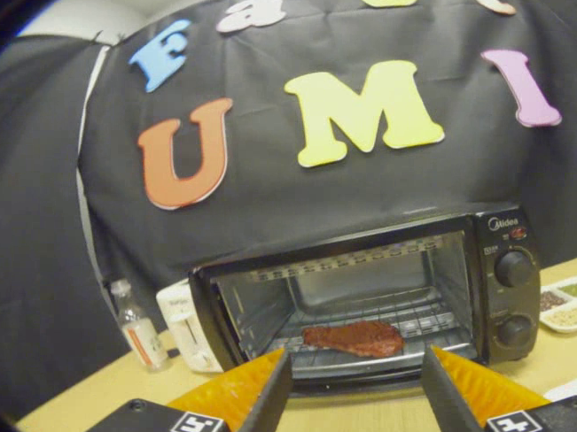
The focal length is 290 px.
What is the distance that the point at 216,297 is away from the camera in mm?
268

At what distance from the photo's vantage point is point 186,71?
2.477 feet

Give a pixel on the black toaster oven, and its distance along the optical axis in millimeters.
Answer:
(507, 272), 177 millimeters

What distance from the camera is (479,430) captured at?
0.05 metres

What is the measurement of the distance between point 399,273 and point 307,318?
163mm

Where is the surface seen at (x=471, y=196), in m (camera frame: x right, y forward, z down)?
(0.389, 0.526, -0.057)

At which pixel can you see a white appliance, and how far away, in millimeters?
[183,329], 359 millimeters

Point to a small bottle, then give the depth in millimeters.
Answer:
[139,332], 396 millimeters

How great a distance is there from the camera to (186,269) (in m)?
0.69

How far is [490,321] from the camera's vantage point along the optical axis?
7.33 inches

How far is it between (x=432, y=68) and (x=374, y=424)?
82.6 cm

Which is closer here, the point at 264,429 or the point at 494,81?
the point at 264,429

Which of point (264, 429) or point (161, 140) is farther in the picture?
point (161, 140)

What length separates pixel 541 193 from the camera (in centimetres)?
47.2

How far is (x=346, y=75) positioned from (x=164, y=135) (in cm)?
53.1

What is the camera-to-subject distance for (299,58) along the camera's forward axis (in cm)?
67.4

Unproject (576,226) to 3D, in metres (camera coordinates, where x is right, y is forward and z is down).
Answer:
(0.700, 0.433, 0.006)

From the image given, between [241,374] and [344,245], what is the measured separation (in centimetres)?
14.8

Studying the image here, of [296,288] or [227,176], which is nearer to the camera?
[296,288]

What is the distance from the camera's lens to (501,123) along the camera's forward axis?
1.659 ft
